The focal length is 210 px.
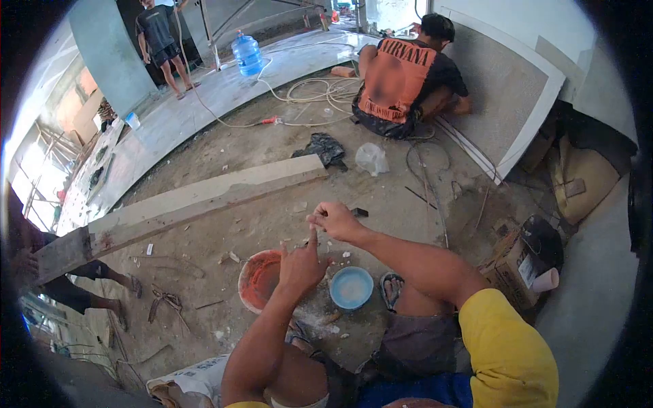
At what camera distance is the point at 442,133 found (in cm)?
115.4

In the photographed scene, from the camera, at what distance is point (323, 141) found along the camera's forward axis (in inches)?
47.11

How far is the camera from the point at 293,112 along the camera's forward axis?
1.403 meters

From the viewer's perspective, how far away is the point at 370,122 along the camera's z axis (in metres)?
1.045

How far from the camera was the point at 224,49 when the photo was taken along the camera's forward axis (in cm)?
251.0

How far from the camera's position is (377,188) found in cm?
104.0

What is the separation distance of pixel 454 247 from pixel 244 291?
0.921 m

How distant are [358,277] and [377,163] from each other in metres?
0.549

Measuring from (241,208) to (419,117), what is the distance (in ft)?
3.462

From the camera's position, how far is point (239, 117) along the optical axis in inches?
57.41

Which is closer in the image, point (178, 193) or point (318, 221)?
point (318, 221)

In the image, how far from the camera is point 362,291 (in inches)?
30.27

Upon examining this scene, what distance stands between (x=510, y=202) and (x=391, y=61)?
40.08 inches

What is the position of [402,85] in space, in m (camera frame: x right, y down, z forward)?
(0.336, -0.529, 0.773)

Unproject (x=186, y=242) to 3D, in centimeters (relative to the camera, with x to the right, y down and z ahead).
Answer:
(-81.8, 22.1, 100.4)

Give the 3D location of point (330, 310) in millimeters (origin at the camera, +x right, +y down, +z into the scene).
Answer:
(16, 424, 765)

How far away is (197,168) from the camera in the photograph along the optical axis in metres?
1.266

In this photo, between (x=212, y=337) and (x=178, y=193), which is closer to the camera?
(x=178, y=193)

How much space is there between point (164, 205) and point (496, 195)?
159.2 cm

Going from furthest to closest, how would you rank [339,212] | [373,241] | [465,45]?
[465,45] > [339,212] > [373,241]

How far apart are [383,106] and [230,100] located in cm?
143.1

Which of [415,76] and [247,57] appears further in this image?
[247,57]

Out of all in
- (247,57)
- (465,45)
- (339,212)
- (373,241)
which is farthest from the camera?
(247,57)
